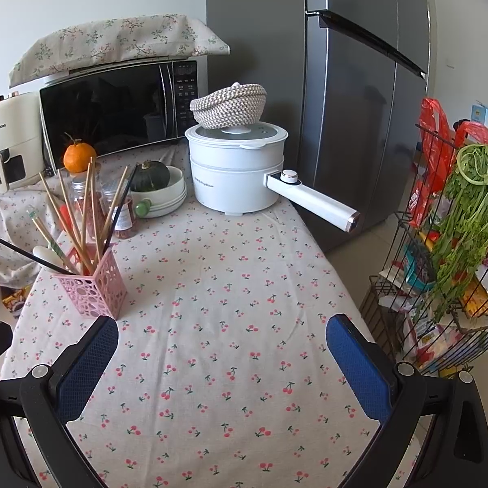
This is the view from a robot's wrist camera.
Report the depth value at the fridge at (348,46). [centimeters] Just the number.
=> 42.3
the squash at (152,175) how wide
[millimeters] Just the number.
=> 86
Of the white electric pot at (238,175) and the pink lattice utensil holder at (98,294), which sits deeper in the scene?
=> white electric pot
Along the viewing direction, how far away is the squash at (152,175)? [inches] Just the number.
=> 21.4
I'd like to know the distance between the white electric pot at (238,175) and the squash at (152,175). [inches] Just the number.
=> 7.8
